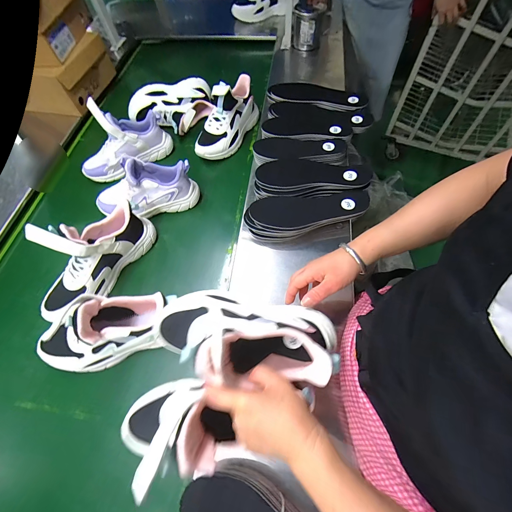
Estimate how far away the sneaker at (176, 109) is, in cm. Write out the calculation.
Edge pixels: (128, 115), (211, 101)
Real size parallel to the image plane ≈ 24.3 cm
Apparent size = √((211 − 128)² + (115 − 101)²) = 84 px
Focal length ≈ 260 px
Depth = focal length × real size / apparent size = 260 × 24.3 / 84 = 75.2 cm
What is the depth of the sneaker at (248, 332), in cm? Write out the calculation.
Edge pixels: (159, 325), (337, 360)
Real size parallel to the image plane ≈ 24.7 cm
Apparent size = √((337 − 159)² + (360 − 325)²) = 181 px
Depth = focal length × real size / apparent size = 260 × 24.7 / 181 = 35.5 cm
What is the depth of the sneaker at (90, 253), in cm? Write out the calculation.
Edge pixels: (126, 200), (46, 321)
Real size parallel to the image plane ≈ 27.8 cm
Apparent size = √((126 − 46)² + (321 − 200)²) = 145 px
Depth = focal length × real size / apparent size = 260 × 27.8 / 145 = 49.8 cm
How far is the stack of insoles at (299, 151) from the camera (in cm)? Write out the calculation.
Edge pixels: (252, 151), (346, 151)
Real size parallel to the image plane ≈ 23.0 cm
Apparent size = 346 − 252 = 94 px
Depth = focal length × real size / apparent size = 260 × 23.0 / 94 = 63.6 cm
